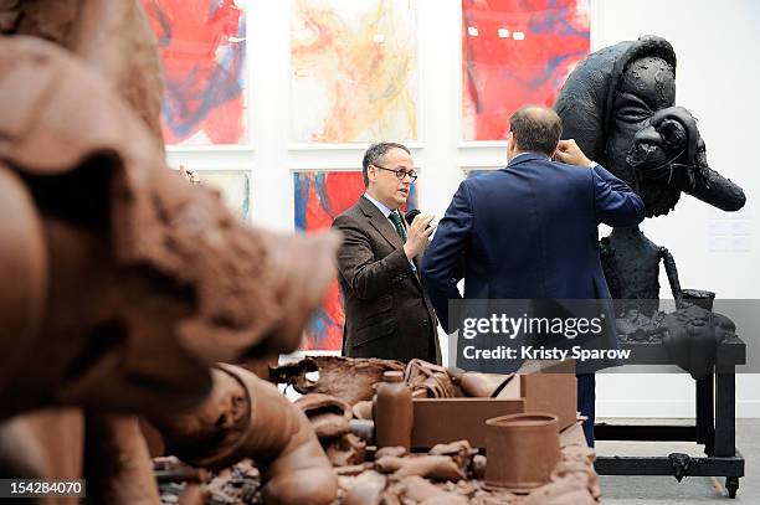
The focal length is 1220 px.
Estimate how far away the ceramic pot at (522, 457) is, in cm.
288.1
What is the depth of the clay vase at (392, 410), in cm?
314.6
